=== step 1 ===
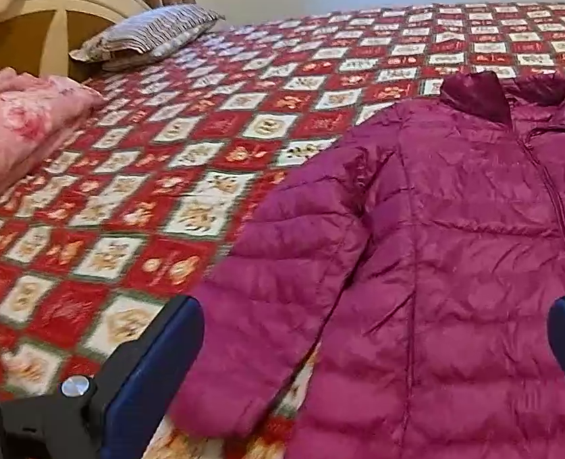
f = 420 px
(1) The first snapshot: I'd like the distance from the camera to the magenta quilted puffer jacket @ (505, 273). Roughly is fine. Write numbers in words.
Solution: Three hundred two millimetres
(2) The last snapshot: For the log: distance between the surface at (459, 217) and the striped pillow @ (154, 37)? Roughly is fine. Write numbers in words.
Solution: One thousand three hundred ninety-five millimetres
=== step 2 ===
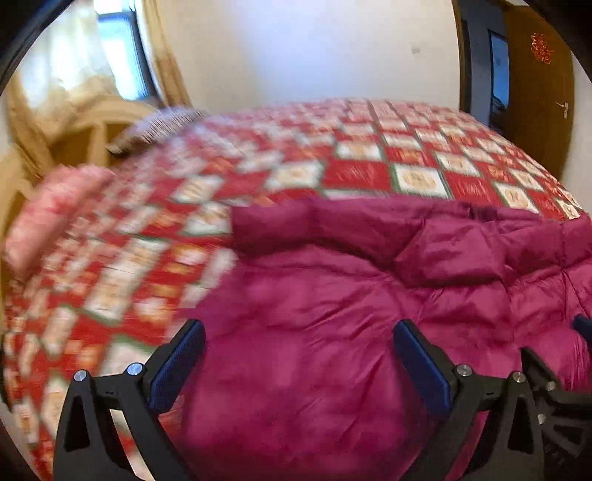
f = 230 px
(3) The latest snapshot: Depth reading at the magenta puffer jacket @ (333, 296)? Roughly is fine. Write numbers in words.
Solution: One hundred thirty-eight millimetres
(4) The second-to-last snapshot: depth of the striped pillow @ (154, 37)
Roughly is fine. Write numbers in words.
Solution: One thousand three hundred eighty-one millimetres
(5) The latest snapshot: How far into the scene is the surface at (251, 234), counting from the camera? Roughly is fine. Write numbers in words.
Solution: One hundred sixty millimetres
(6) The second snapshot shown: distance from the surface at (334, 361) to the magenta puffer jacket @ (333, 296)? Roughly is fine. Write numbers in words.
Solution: Forty-three millimetres
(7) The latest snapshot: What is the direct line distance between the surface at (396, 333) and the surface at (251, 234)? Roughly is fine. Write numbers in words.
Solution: One hundred fifteen millimetres
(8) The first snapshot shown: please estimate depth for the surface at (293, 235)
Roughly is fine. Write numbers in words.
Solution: Four hundred four millimetres
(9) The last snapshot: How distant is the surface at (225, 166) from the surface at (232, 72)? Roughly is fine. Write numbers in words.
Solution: One thousand nine hundred fifteen millimetres
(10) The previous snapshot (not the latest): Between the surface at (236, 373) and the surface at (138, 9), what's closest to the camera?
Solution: The surface at (236, 373)
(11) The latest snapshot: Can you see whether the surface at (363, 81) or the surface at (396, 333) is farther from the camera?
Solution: The surface at (363, 81)
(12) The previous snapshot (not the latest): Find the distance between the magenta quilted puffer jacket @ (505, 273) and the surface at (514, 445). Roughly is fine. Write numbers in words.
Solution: One hundred forty-seven millimetres
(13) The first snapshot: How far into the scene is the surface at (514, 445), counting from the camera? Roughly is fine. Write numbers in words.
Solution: Two hundred six millimetres
